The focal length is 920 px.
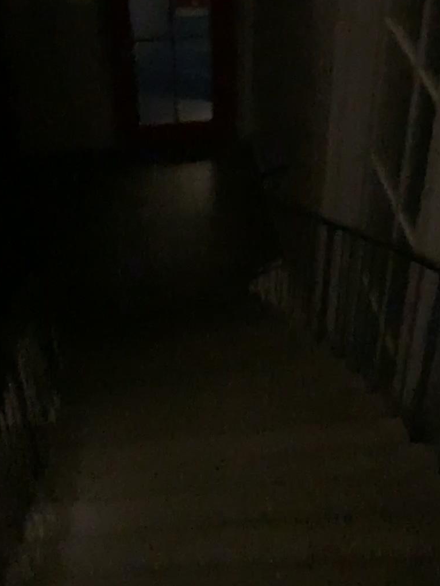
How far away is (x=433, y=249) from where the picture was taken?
167 inches

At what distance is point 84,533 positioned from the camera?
3.20 metres

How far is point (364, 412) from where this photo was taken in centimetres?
440

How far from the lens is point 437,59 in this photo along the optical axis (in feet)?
14.8

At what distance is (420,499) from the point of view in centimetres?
333

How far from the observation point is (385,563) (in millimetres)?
2865

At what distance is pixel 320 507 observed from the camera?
11.0ft
